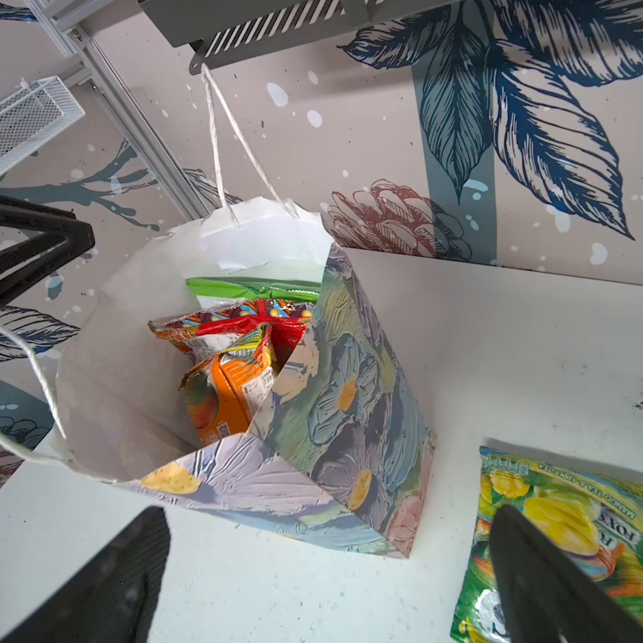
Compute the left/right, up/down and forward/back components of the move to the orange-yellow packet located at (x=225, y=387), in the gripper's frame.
Left 84 mm; down 88 mm; forward 172 mm
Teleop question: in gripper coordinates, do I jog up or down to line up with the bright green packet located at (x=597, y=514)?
Down
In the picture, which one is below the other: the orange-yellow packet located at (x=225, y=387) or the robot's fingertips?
The robot's fingertips
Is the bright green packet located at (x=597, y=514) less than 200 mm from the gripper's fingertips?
No
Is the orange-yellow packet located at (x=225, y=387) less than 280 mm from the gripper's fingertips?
Yes
